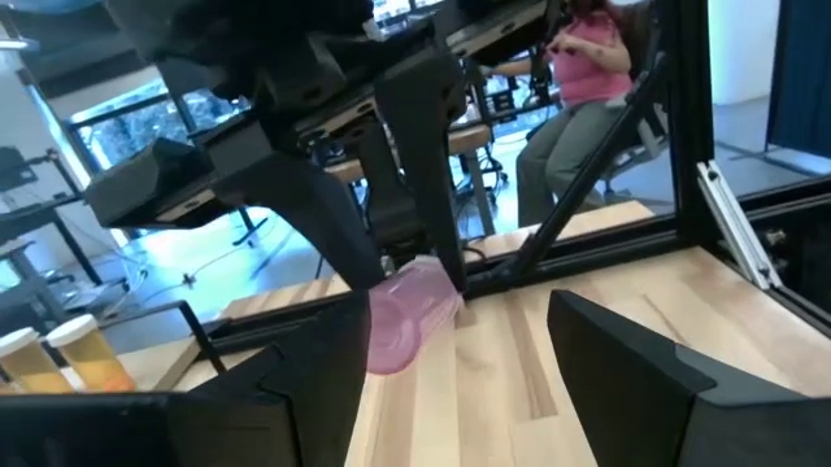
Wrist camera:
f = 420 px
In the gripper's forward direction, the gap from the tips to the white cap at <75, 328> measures 144mm.
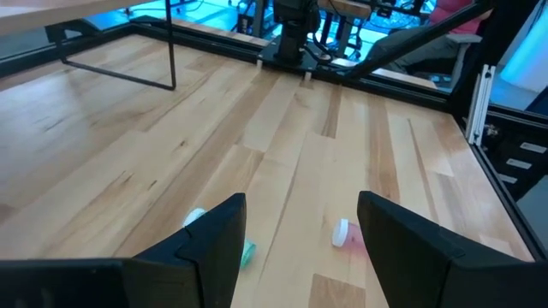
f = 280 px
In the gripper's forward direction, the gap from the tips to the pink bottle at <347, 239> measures 136mm.
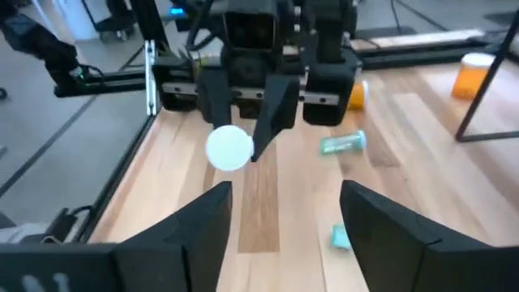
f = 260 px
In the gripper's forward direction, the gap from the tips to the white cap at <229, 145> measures 46mm.
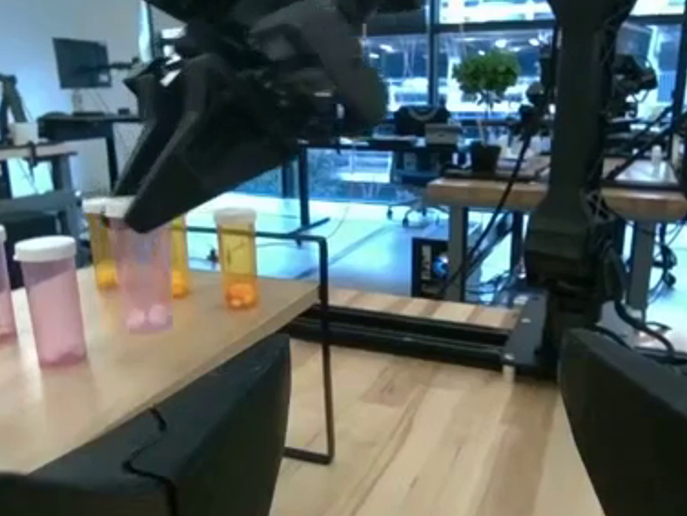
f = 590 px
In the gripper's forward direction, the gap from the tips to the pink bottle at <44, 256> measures 164mm.
